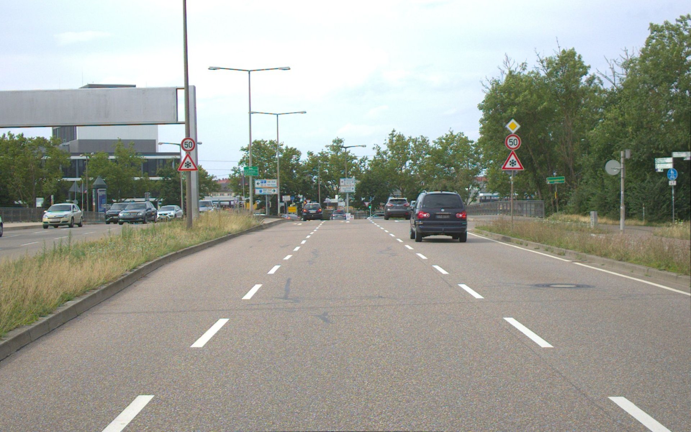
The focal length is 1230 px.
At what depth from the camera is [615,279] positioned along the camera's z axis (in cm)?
2268

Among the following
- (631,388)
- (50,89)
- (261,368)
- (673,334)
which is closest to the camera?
(631,388)

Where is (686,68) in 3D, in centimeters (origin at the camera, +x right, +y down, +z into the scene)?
(1714, -707, 6150)

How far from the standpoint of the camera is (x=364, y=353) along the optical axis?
39.2 feet

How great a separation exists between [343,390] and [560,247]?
2589 centimetres

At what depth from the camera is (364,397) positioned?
937 centimetres

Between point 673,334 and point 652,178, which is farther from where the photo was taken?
point 652,178

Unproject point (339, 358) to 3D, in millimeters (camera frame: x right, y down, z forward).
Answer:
(-38, 1364, 11568)

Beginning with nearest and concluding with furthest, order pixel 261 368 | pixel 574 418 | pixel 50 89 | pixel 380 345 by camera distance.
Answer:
pixel 574 418 → pixel 261 368 → pixel 380 345 → pixel 50 89

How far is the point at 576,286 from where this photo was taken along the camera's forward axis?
20757 mm

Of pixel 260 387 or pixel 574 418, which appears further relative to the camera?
pixel 260 387

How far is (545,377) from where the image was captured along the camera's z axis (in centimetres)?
1044

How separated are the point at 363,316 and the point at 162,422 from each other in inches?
301

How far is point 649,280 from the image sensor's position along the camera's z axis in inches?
880

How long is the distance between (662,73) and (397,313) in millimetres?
49327

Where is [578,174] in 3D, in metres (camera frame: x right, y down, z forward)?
(13.79, -2.14, 72.21)

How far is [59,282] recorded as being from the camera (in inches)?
639

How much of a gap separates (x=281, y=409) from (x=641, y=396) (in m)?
2.79

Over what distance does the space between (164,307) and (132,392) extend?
7.61 m

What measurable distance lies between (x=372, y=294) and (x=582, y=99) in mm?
60385

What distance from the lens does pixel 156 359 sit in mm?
11489

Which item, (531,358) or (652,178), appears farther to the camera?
(652,178)

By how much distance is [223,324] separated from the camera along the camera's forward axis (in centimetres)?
1468
